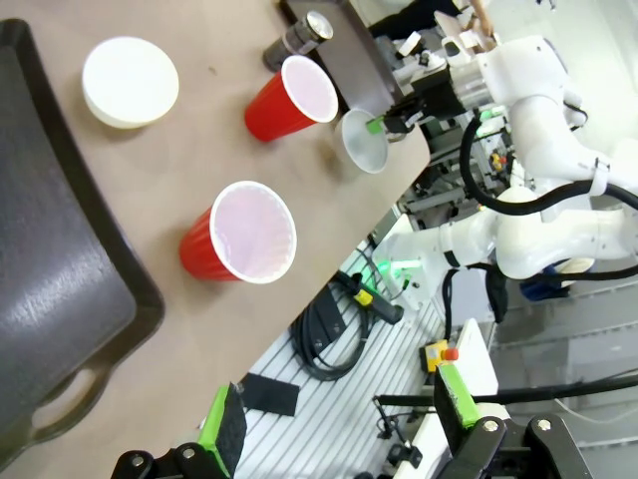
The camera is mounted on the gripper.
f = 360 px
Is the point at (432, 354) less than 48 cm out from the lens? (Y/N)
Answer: N.
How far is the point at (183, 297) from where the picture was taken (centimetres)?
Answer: 37.1 cm.
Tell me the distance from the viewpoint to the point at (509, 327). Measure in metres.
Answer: 3.448 m.
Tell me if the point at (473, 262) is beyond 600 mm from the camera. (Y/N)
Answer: Y.
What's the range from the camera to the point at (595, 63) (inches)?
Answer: 97.4 in.
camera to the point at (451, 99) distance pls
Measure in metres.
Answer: 0.503 m.
